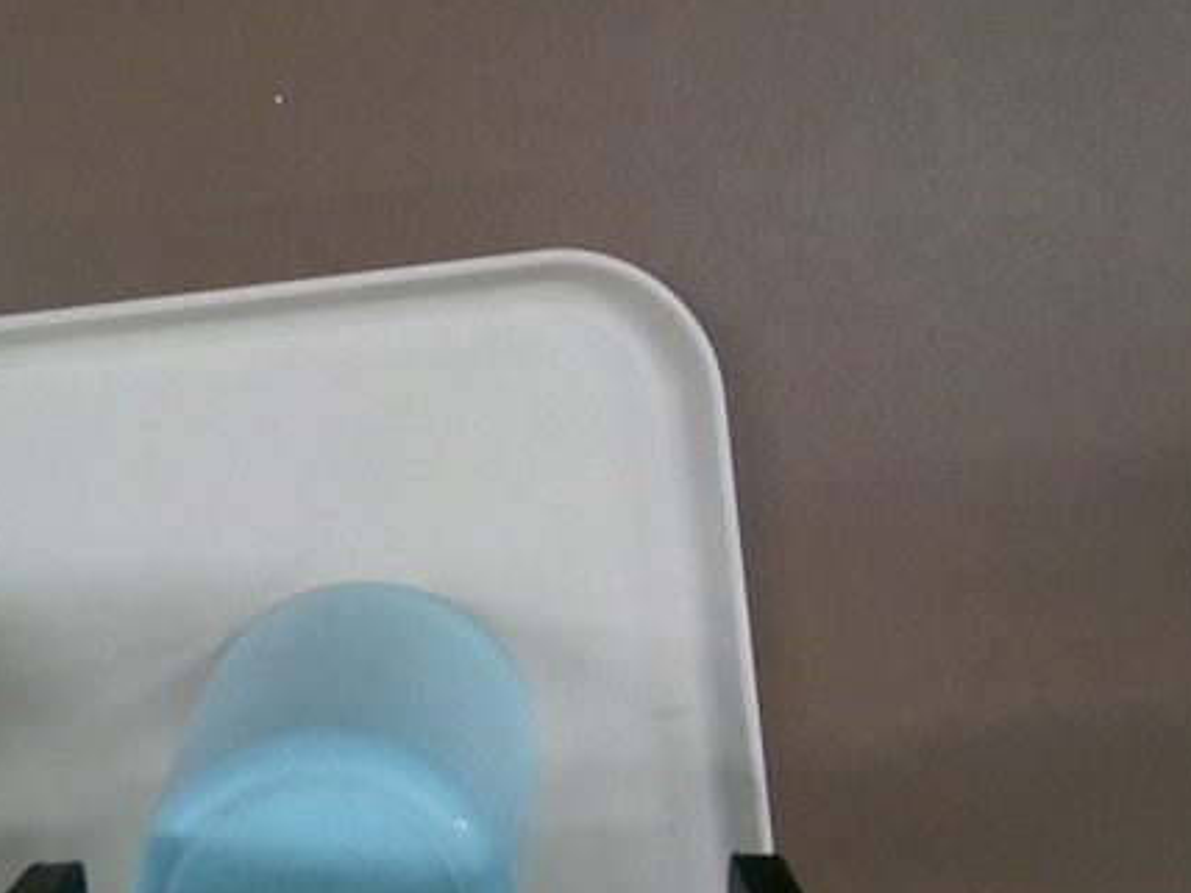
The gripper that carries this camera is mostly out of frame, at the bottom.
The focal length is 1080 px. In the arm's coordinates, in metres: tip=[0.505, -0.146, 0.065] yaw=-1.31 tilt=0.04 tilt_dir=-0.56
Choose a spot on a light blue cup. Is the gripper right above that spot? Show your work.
Light blue cup: at (335, 841)
Going straight down, the gripper lands at: (414, 878)
Gap right in the picture ≈ -0.009 m
Gap up in the picture ≈ 0.012 m
Picture right, in the arm's axes = (cos(yaw), sin(yaw)) = (cos(-1.31), sin(-1.31)) = (0.258, -0.966)
Picture up, in the arm's axes = (-sin(yaw), cos(yaw)) = (0.966, 0.258)
Move = gap right × picture right + gap up × picture up = -0.009 × (0.258, -0.966) + 0.012 × (0.966, 0.258) = (0.009, 0.012) m
New position = tip + move = (0.505, -0.146) + (0.009, 0.012) = (0.514, -0.134) m
Length of the move = √(0.009² + 0.012²) = 0.015 m
Lined up (within 0.02 m)? 0.015 < 0.02, so yes
